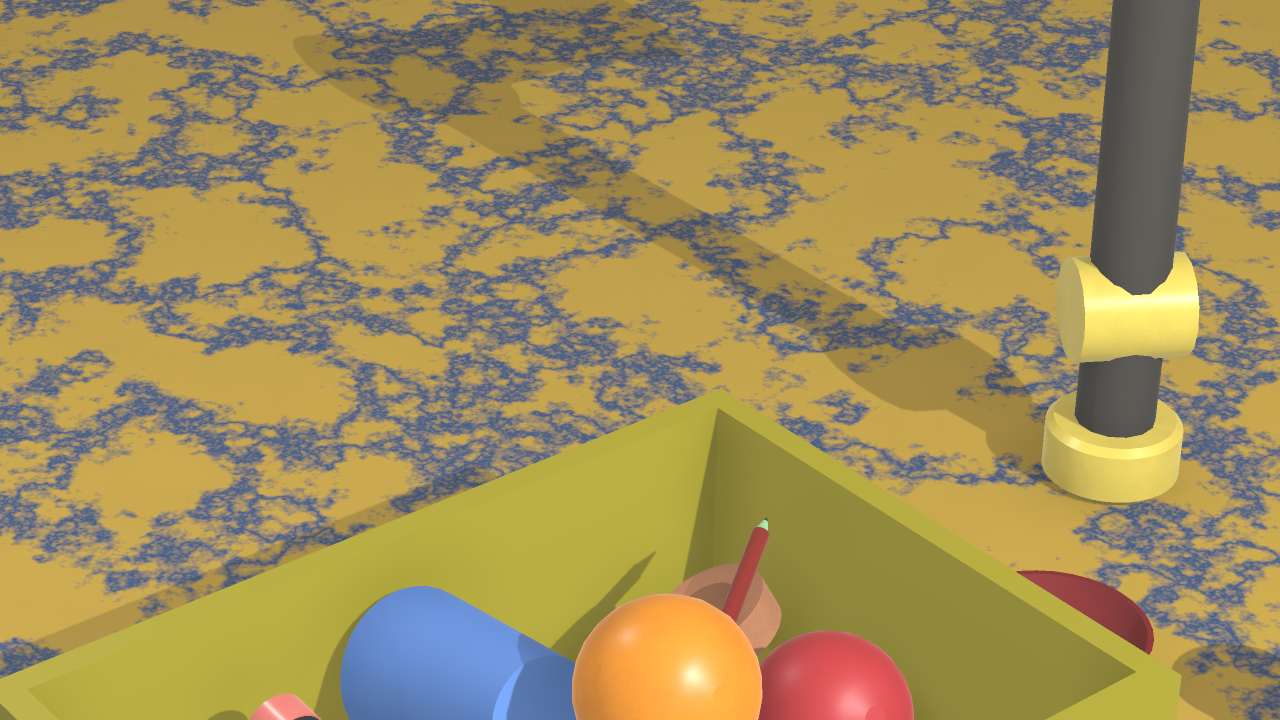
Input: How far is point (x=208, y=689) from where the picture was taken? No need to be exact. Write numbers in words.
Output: one hundred thirty centimetres
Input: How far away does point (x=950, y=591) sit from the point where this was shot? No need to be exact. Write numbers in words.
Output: one hundred thirty-four centimetres
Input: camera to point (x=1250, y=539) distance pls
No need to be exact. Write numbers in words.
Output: one hundred fifty-seven centimetres
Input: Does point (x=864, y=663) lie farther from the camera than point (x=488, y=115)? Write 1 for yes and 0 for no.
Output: 0
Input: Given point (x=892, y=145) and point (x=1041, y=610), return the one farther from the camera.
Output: point (x=892, y=145)
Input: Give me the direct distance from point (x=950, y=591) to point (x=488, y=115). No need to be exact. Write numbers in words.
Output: seventy-five centimetres
